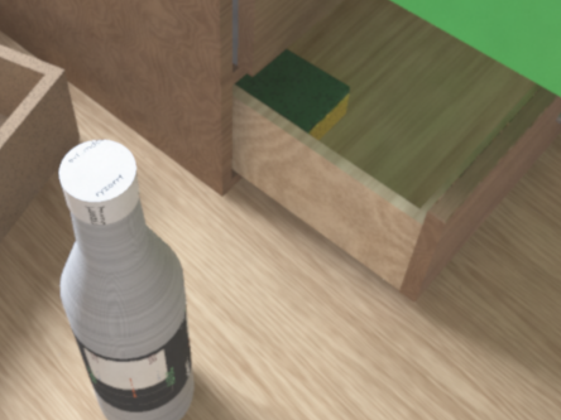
Camera-wise, the bottle at (124,295) or pixel (193,394), which is closer? Answer: bottle at (124,295)
Who's closer to the camera, pixel (420,144) or pixel (161,404)? Answer: pixel (161,404)
Check whether the distance from the camera to pixel (217,303) is below 30 centimeters. Return a boolean. Answer: false
Please tell me the depth of pixel (511,370) as seen from the camera. Give it in cm. Leave out the unit. Answer: 54.1
Okay, how far behind pixel (5,376) does pixel (96,95) sit in cm? Leave out the unit. Answer: 11.4
How far do you reckon pixel (217,303) is from the bottle at (124,295) in cm? Leave out the unit. Answer: 18.5
What distance separates pixel (193,394) from pixel (5,376) in cm? Leave out the unit. Answer: 11.9
Judging from the image, how far is pixel (161,404) from pixel (96,95) in cm? Leave out the unit. Answer: 26.6
